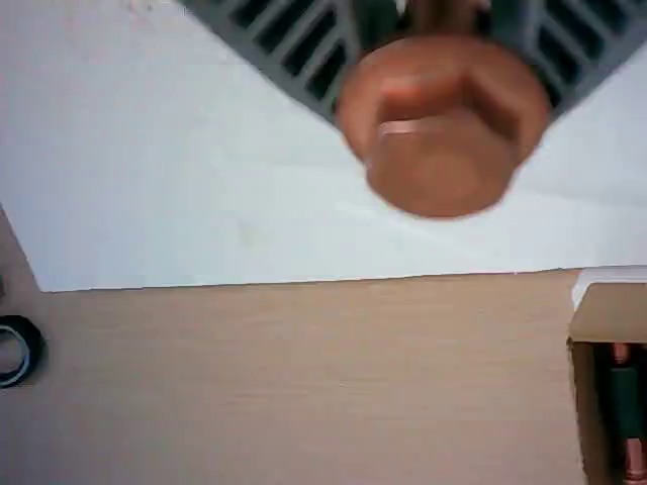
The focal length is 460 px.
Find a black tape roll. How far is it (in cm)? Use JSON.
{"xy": [18, 328], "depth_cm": 27.6}
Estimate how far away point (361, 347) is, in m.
0.287
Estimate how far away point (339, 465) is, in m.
0.290
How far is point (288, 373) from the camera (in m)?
0.291
